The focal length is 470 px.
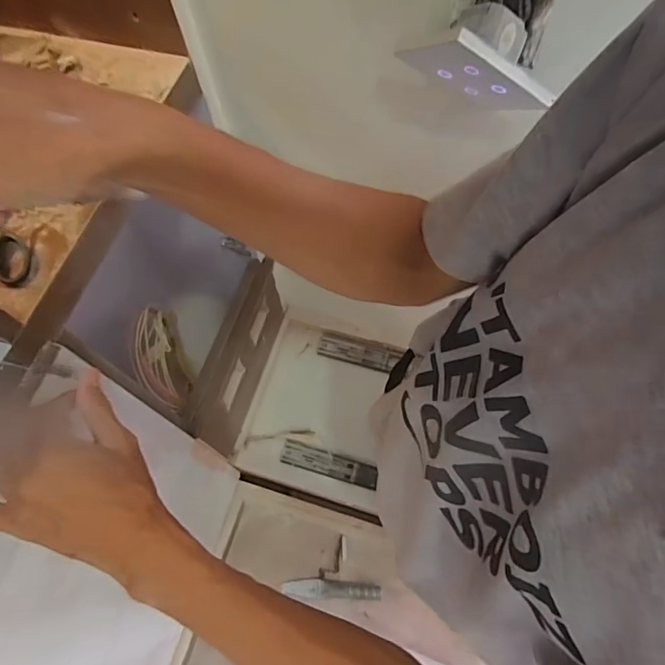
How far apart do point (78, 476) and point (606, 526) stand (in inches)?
11.92

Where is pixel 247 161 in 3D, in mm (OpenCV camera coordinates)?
(-44, -88, 240)

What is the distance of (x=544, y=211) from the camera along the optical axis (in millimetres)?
243

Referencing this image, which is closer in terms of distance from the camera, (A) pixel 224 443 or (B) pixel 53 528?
(B) pixel 53 528

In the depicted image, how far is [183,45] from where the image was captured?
0.487 m

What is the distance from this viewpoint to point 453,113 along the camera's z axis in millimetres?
490

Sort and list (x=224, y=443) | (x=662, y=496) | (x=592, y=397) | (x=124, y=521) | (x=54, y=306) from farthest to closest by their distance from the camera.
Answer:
(x=224, y=443) → (x=54, y=306) → (x=124, y=521) → (x=592, y=397) → (x=662, y=496)

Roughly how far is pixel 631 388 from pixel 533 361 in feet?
0.193

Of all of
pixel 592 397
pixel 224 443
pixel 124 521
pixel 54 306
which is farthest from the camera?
pixel 224 443

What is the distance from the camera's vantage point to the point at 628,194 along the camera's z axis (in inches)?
7.63

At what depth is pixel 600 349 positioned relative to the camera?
8.02 inches

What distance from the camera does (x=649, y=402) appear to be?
0.183 meters

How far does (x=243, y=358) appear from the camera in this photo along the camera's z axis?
0.847 meters

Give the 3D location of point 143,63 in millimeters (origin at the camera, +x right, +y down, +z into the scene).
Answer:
(-200, -284, 494)

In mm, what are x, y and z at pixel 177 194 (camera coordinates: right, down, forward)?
(-76, -68, 231)

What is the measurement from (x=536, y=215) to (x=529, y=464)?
0.451 feet

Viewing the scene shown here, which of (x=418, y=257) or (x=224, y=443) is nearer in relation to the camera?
(x=418, y=257)

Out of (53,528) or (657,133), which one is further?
(53,528)

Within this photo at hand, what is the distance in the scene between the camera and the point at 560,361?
227 mm

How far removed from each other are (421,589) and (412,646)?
0.592 metres

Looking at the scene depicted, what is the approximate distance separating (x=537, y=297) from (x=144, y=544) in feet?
0.942

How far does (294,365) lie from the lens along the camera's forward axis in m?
1.003

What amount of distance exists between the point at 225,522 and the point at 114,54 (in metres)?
0.834
